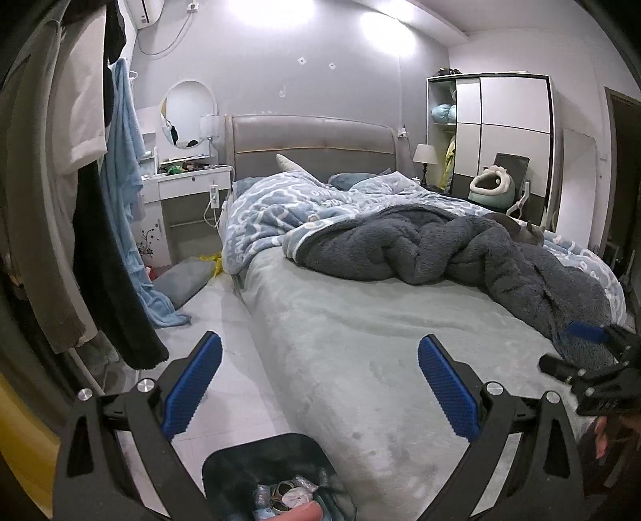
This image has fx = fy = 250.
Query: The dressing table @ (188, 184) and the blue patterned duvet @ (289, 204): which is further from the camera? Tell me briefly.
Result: The dressing table is more distant.
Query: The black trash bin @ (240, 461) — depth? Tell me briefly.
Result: Somewhere near 0.32 metres.
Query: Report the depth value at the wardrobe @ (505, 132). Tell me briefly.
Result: Around 1.54 metres.
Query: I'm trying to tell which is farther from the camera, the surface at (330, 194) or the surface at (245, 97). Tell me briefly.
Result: It's the surface at (245, 97).
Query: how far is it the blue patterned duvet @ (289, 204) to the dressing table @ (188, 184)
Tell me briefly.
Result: Around 0.93 metres, point to point.
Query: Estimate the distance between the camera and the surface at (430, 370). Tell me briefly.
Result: Roughly 0.10 metres.
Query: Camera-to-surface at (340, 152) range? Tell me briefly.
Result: Depth: 1.86 metres.
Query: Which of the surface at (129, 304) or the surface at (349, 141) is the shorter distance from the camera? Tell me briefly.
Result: That's the surface at (129, 304).
